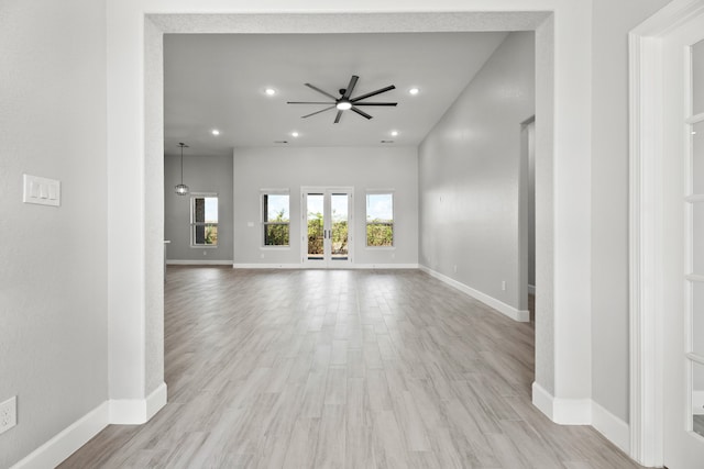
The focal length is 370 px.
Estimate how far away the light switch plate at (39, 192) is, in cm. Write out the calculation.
Edges: (22, 189), (60, 189)
True size ≈ 16.2 cm
Size in the image = 60 − 22 = 38 px
Depth = focal length × true size ÷ size in the image = 370 × 16.2 ÷ 38 = 157.7 cm
